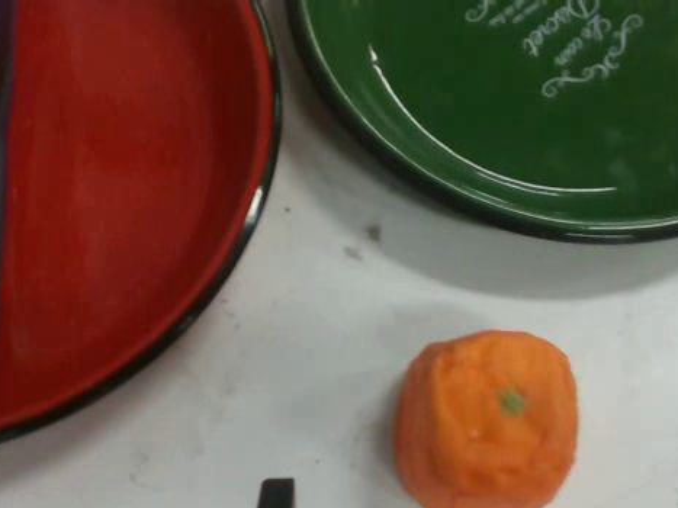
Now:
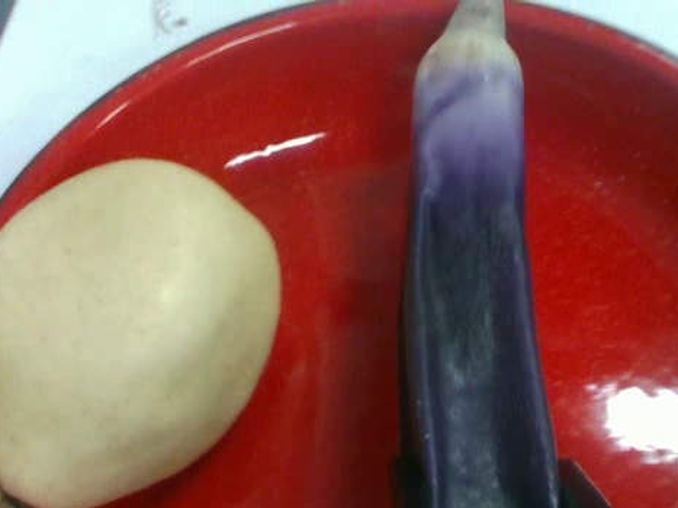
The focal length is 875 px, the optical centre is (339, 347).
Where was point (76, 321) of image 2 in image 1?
out of view
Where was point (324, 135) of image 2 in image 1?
out of view
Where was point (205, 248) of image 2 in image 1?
out of view
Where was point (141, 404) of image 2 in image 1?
out of view
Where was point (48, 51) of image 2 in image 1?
out of view
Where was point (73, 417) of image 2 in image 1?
out of view
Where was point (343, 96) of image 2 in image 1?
out of view
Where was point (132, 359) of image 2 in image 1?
out of view
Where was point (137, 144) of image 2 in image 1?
out of view
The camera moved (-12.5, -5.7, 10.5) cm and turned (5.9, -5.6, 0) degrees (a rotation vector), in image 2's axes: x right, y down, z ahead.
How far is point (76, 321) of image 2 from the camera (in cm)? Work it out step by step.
Match in image 1: out of view, so can't triangulate
Depth ≈ 19.7 cm
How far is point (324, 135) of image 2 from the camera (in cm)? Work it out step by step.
Match in image 1: out of view, so can't triangulate
Depth ≈ 28.1 cm
